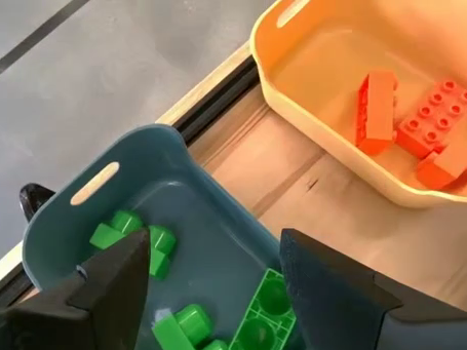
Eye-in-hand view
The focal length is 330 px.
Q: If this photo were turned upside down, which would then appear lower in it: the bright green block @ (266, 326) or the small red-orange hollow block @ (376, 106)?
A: the small red-orange hollow block
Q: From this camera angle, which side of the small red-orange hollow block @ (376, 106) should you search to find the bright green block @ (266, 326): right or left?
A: left
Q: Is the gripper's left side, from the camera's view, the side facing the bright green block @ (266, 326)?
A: no
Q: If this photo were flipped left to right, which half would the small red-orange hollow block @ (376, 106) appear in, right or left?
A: left
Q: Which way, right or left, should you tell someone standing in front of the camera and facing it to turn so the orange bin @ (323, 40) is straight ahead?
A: left
